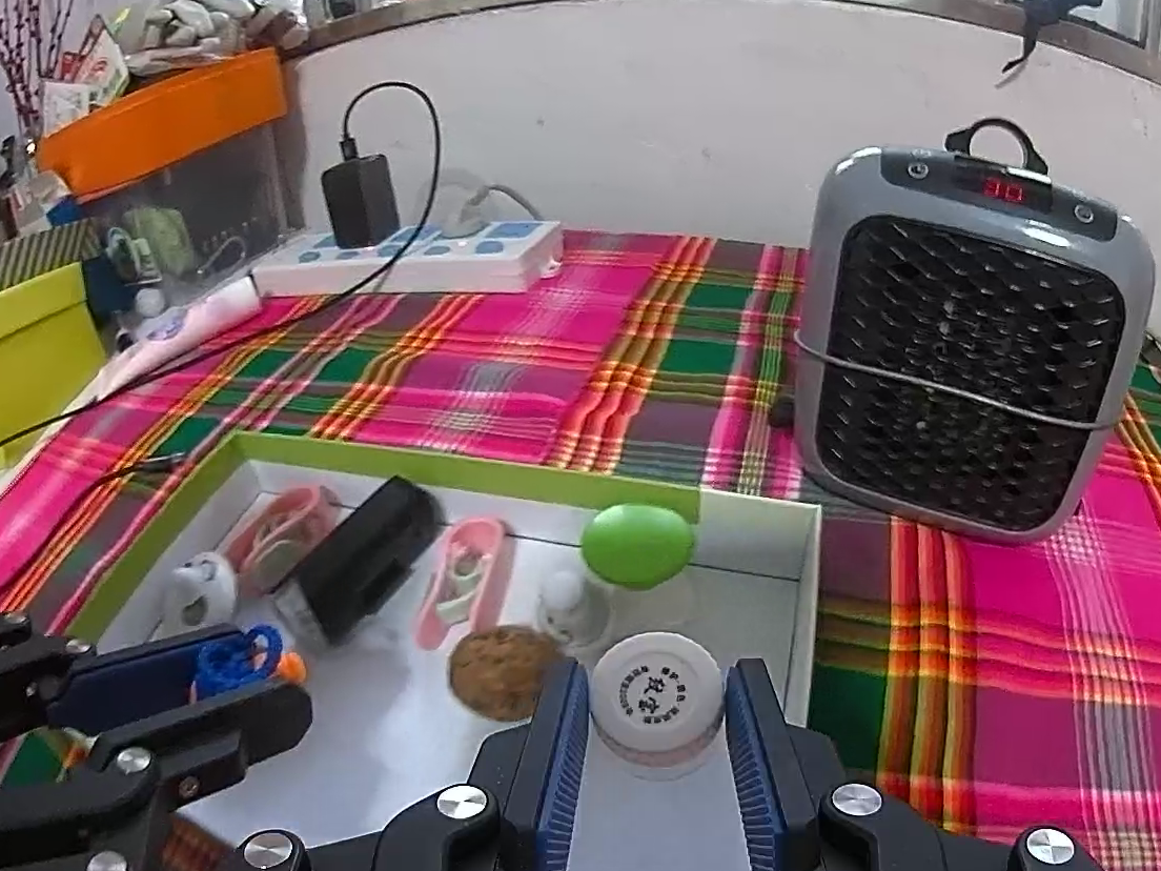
**Would you say the green knob is closer to the viewer than the white cap at pixel [656, 690], or farther from the viewer?
a) closer
b) farther**
b) farther

**Is the green knob narrow enough for the robot's fingers, which open to 0.7 in?
a) No
b) Yes**
a) No

**With the white cap at pixel [656, 690] as the reference, is the green knob down or up on screen?
a) down
b) up**
b) up

